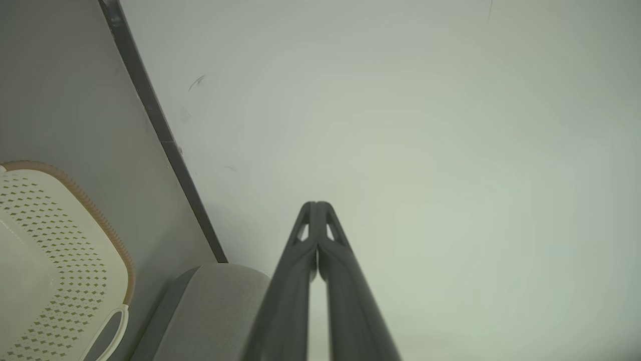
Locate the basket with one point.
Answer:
(55,260)

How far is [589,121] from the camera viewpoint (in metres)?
0.452

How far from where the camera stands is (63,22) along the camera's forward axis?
1.364 feet

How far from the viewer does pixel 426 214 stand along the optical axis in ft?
2.027

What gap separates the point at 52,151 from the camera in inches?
14.79
